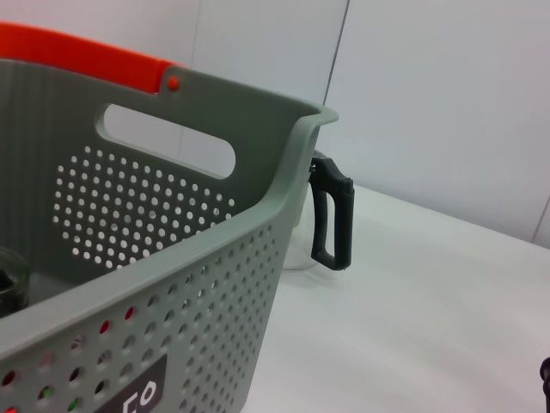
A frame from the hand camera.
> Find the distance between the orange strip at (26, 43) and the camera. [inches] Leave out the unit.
14.4
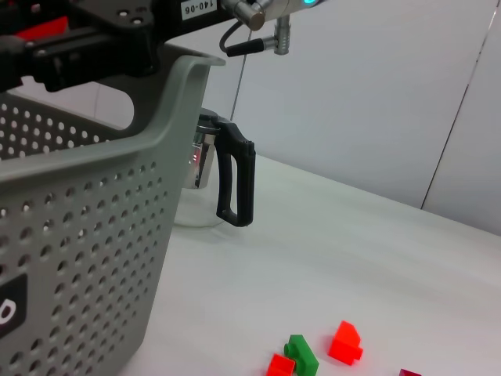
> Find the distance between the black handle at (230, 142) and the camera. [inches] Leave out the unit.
19.0
